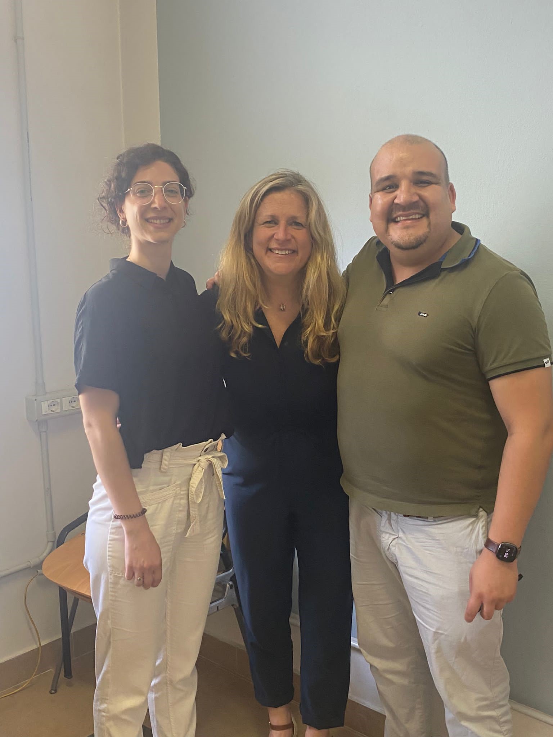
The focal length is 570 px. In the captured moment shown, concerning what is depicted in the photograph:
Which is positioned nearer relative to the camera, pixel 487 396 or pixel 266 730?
pixel 487 396

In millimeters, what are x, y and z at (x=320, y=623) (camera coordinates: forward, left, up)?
(1536, -117, -684)

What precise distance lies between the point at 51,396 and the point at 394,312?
52.7 inches

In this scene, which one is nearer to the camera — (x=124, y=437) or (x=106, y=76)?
(x=124, y=437)

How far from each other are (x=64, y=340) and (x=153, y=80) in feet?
3.52

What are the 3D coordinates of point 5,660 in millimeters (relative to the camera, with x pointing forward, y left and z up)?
(2027, 959, -1034)

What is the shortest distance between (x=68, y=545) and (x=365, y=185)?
62.0 inches

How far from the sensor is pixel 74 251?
7.05 ft

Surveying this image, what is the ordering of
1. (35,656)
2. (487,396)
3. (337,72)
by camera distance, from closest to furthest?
(487,396) → (337,72) → (35,656)

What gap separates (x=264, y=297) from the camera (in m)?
1.54

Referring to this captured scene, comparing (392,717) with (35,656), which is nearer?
(392,717)

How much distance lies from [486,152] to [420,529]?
96 centimetres

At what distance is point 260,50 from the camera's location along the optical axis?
193cm

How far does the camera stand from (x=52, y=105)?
205 cm

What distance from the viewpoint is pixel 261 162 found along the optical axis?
1974 millimetres

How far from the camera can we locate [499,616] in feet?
4.10

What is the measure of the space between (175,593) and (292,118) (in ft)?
4.85

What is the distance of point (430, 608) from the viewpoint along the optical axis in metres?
1.28

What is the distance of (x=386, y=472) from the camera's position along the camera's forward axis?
132cm

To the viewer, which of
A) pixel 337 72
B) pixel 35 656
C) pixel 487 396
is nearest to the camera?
pixel 487 396

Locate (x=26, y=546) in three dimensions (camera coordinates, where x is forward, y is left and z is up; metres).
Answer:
(2.06, 0.90, -0.64)

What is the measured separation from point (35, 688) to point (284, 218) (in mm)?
1859

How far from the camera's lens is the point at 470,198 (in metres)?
1.52
